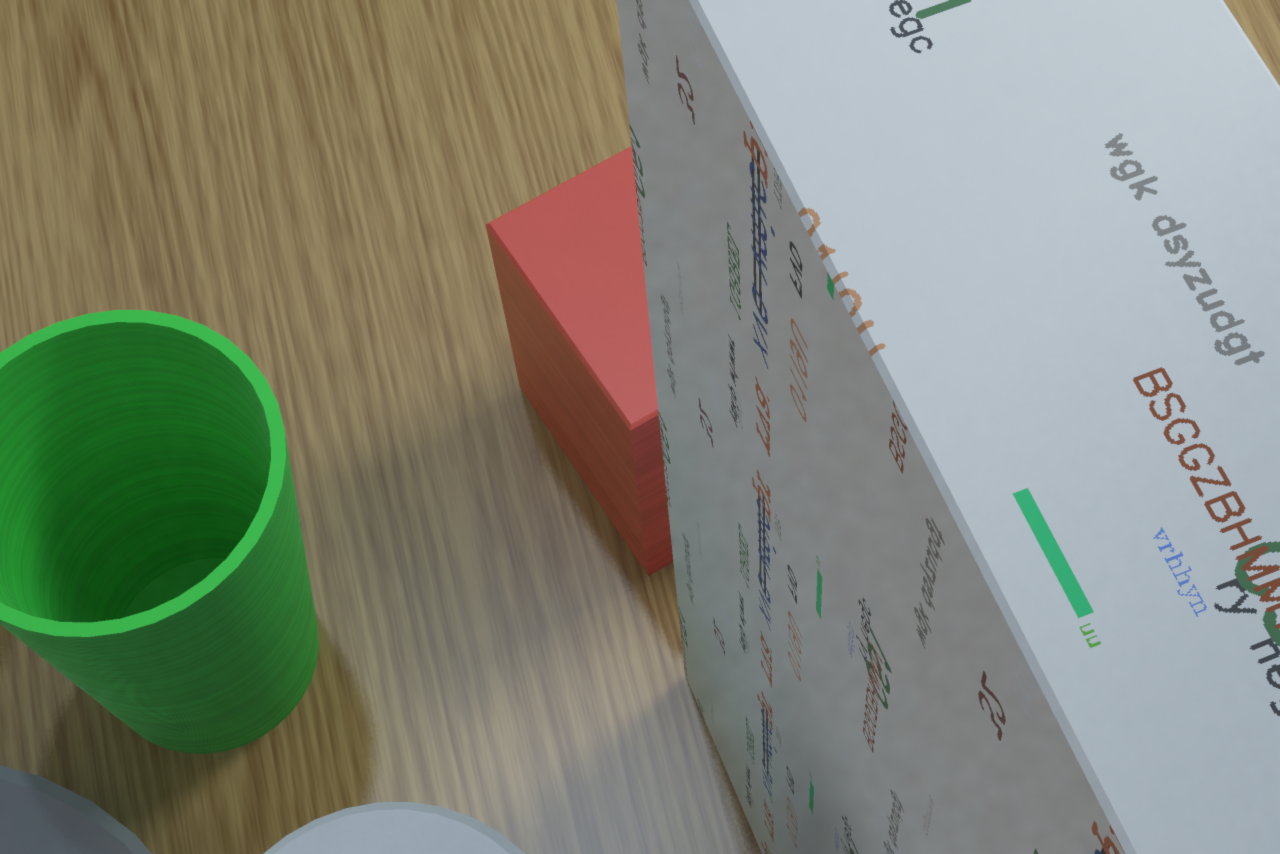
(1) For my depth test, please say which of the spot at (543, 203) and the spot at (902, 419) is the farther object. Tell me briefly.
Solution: Farther: the spot at (543, 203)
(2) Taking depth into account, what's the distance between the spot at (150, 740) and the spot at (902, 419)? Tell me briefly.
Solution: 13.0 inches
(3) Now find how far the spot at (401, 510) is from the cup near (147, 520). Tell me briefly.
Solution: About 2.5 inches.
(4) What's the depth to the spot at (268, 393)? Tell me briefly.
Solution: 18.2 inches, roughly.
